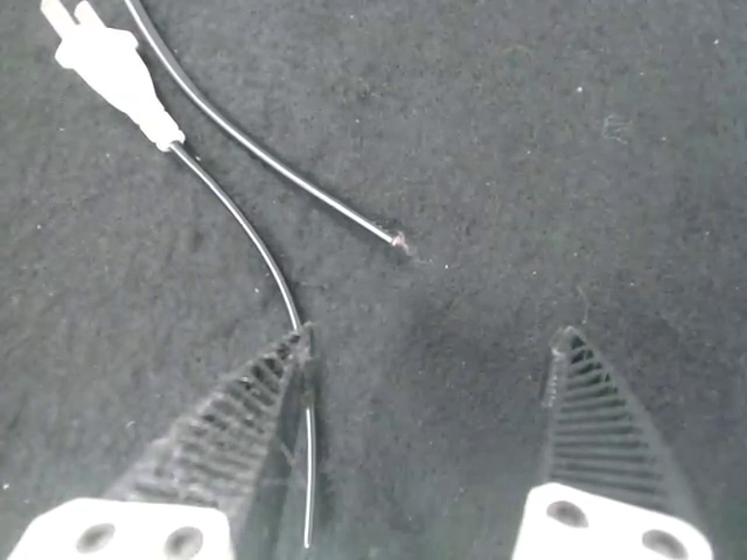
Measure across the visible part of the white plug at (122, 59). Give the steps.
Real size ~ 2.0 cm
Edges: (96, 90), (137, 42)
Size in pixels = sqrt((137 - 96)**2 + (90 - 42)**2) = 63 px
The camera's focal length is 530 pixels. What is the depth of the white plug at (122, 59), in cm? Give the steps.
Depth = focal length * real size / size in pixels = 530 * 2.0 / 63 = 16.8 cm
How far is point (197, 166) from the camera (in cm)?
16.8
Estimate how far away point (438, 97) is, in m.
0.168
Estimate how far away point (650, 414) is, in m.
0.158
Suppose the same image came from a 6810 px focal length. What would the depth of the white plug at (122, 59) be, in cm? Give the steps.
Depth = focal length * real size / size in pixels = 6810 * 2.0 / 63 = 216.2 cm
